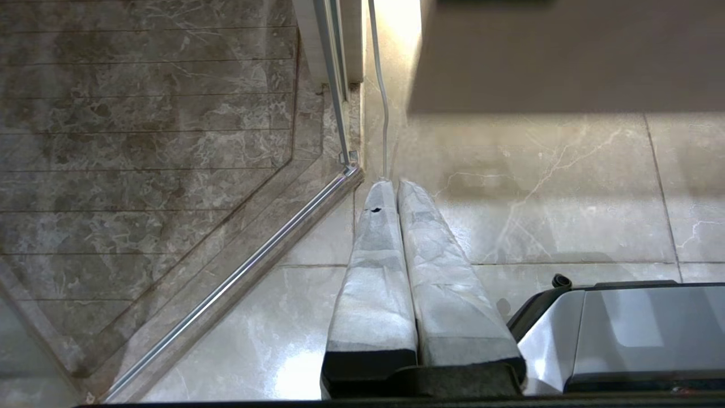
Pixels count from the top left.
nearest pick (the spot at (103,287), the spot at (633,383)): the spot at (633,383)
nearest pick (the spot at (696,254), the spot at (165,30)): the spot at (696,254)
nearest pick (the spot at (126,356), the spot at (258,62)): the spot at (126,356)
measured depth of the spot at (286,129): 67 cm
